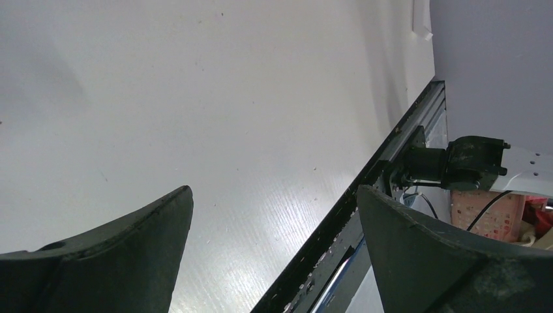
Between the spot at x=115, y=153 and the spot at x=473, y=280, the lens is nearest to the spot at x=473, y=280.
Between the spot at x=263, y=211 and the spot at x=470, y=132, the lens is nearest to the spot at x=263, y=211.
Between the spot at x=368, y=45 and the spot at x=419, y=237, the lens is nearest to the spot at x=419, y=237.
